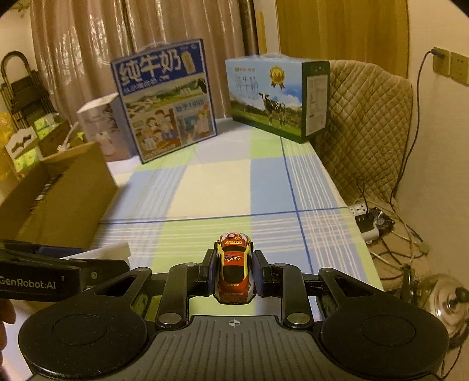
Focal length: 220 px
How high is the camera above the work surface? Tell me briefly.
The lens's height over the work surface is 25.1 centimetres.

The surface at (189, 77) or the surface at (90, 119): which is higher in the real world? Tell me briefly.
Of the surface at (189, 77) and the surface at (90, 119), the surface at (189, 77) is higher.

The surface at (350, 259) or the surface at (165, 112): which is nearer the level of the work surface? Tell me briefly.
The one that's lower is the surface at (350, 259).

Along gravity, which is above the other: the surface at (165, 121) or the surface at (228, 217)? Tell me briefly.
The one that's higher is the surface at (165, 121).

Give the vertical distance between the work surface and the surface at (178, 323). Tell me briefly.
Measured up from the work surface, the surface at (178, 323) is at 19.1 centimetres.

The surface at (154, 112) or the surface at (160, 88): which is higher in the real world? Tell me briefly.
The one that's higher is the surface at (160, 88).

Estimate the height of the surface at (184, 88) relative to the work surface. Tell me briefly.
The surface at (184, 88) is 15.9 centimetres above the work surface.

